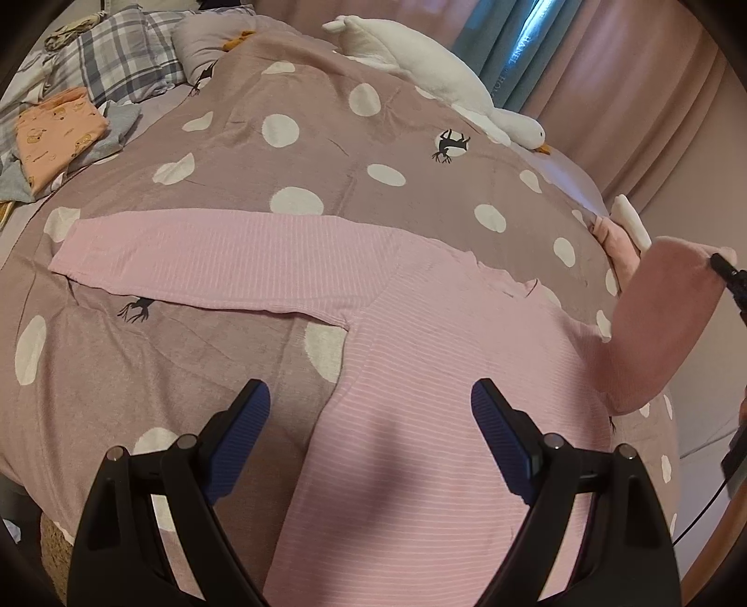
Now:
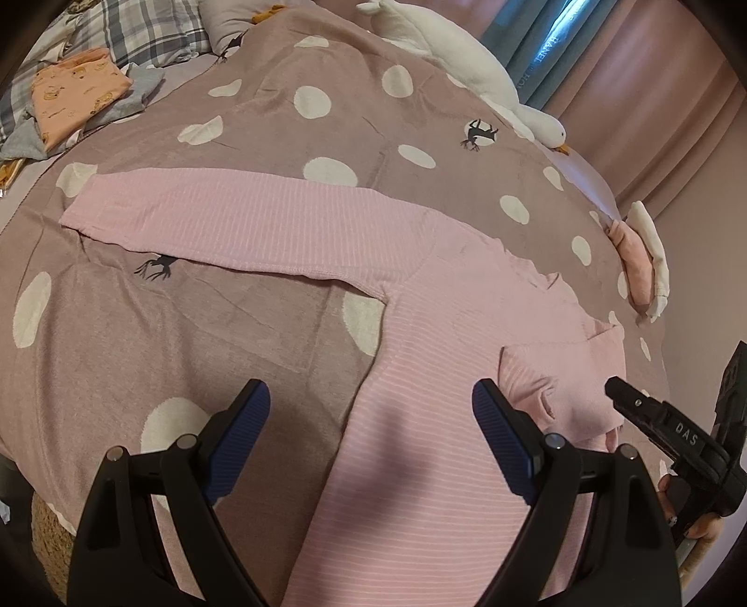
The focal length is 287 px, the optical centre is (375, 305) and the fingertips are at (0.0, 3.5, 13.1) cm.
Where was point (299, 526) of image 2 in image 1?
[270, 541]
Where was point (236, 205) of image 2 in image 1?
[205, 244]
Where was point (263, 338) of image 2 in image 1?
[231, 371]
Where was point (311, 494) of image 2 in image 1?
[278, 512]
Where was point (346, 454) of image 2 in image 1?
[308, 475]
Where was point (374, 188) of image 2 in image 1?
[338, 214]
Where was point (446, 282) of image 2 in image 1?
[410, 303]
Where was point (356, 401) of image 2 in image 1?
[316, 427]
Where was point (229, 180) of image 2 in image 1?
[199, 219]
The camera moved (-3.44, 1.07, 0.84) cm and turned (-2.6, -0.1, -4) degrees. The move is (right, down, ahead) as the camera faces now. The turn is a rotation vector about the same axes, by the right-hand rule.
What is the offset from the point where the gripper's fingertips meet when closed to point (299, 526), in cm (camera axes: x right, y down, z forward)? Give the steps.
Same point in image 1: (270, 541)
Lens distortion: too large to triangulate
Estimated depth ≈ 12.9 cm
Right of the camera ≈ -4.5 cm
Down from the camera ≈ 13.2 cm
Offset = (right, down, depth) - fingertips = (-4.5, 13.2, 12.9) - (0.0, 3.5, 13.1) = (-4.5, 9.7, -0.2) cm
Would closing now pinch that exact spot? no
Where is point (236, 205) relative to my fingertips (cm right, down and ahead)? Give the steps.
Same point in image 1: (205, 244)
Lens distortion: too large to triangulate
Estimated depth ≈ 23.8 cm
Right of the camera ≈ -13.2 cm
Down from the camera ≈ -9.5 cm
Offset = (right, down, depth) - fingertips = (-13.2, -9.5, 23.8) - (0.0, 3.5, 13.1) = (-13.2, -13.0, 10.7) cm
Would closing now pinch that exact spot? no
